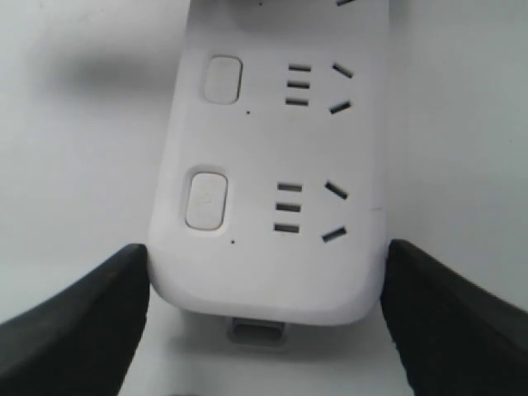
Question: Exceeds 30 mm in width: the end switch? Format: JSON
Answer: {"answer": false}

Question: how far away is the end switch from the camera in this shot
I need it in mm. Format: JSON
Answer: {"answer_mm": 108}

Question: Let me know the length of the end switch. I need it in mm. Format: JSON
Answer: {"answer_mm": 15}

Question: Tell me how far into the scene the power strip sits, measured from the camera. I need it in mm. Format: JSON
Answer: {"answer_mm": 110}

